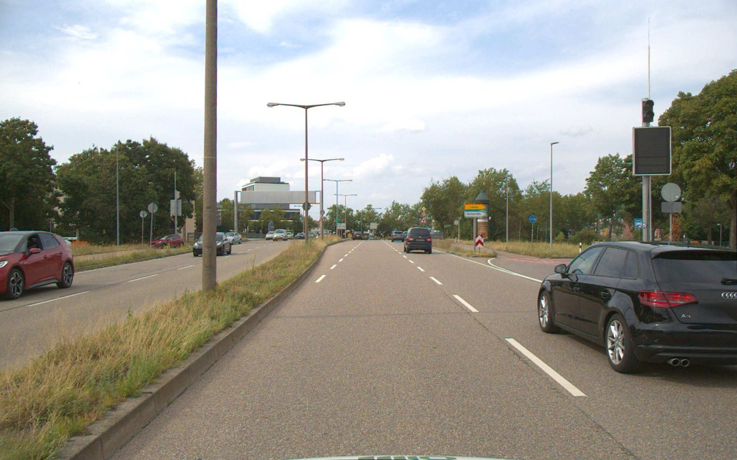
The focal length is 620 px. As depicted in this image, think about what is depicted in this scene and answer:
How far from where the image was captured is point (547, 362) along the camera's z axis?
23.5ft

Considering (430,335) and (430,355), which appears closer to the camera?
(430,355)

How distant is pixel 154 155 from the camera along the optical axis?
7594 cm

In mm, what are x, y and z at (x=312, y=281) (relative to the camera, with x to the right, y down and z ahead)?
(-1801, 1521, 17979)

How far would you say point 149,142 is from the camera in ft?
252

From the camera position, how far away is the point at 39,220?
6298 cm

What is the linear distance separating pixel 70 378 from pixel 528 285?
1492 cm

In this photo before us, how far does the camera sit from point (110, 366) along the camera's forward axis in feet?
17.5

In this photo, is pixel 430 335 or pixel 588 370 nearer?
pixel 588 370

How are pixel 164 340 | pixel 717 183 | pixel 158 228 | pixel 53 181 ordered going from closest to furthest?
1. pixel 164 340
2. pixel 717 183
3. pixel 53 181
4. pixel 158 228

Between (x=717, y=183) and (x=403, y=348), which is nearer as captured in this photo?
(x=403, y=348)

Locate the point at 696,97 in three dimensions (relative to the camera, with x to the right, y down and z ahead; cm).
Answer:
(2217, -848, 4268)

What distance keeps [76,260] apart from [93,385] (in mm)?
14342

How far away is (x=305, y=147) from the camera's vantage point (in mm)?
44859

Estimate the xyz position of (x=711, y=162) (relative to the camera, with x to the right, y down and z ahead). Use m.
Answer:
(21.95, -3.97, 40.33)

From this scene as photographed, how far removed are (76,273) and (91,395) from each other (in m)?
14.5

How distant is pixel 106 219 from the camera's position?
66409mm

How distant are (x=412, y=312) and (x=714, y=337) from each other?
628cm

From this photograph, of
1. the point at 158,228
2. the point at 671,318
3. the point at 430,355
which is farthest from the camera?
the point at 158,228

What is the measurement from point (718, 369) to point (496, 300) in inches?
307

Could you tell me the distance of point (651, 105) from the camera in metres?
22.6

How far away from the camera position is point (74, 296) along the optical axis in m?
14.8

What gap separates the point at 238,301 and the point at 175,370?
3.73m
